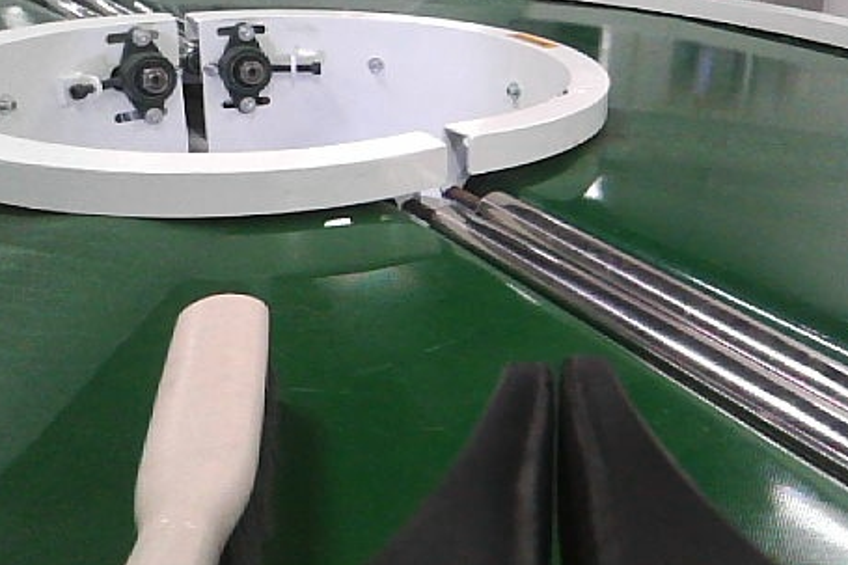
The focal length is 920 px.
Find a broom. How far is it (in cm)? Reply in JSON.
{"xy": [194, 452], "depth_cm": 30.1}
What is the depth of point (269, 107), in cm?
114.8
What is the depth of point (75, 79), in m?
0.97
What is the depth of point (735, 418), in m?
0.44
